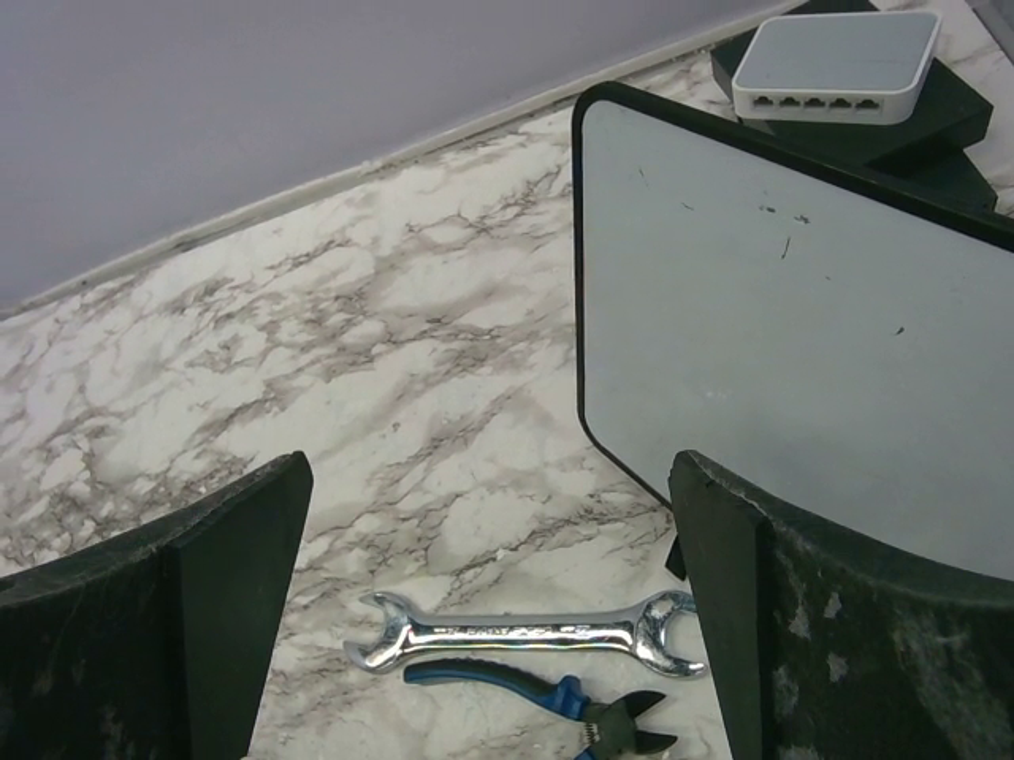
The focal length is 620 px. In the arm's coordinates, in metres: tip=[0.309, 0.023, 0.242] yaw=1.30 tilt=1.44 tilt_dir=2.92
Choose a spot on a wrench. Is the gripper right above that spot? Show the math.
Wrench: at (631, 632)
Where the gripper would land: (663, 628)
Gap right in the picture ≈ -0.017 m
Gap up in the picture ≈ -0.001 m
Picture right, in the arm's axes = (cos(yaw), sin(yaw)) = (cos(1.30), sin(1.30)) = (0.267, 0.964)
Picture up, in the arm's axes = (-sin(yaw), cos(yaw)) = (-0.964, 0.267)
Move = gap right × picture right + gap up × picture up = -0.017 × (0.267, 0.964) + (-0.001) × (-0.964, 0.267) = (-0.004, -0.017) m
New position = tip + move = (0.309, 0.023) + (-0.004, -0.017) = (0.305, 0.006) m
Length of the move = √((-0.004)² + (-0.017)²) = 0.017 m
Lined up (within 0.02 m)? 0.017 < 0.02, so yes
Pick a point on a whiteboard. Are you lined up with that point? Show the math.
Whiteboard: at (789, 320)
Where the gripper would land: (663, 628)
Gap right in the picture ≈ 0.082 m
Gap up in the picture ≈ 0.065 m
Picture right, in the arm's axes = (cos(yaw), sin(yaw)) = (cos(1.30), sin(1.30)) = (0.267, 0.964)
Picture up, in the arm's axes = (-sin(yaw), cos(yaw)) = (-0.964, 0.267)
Move = gap right × picture right + gap up × picture up = 0.082 × (0.267, 0.964) + 0.065 × (-0.964, 0.267) = (-0.041, 0.096) m
New position = tip + move = (0.309, 0.023) + (-0.041, 0.096) = (0.268, 0.119) m
Length of the move = √((-0.041)² + 0.096²) = 0.104 m
Lined up (within 0.02 m)? 0.104 ≥ 0.02, so no
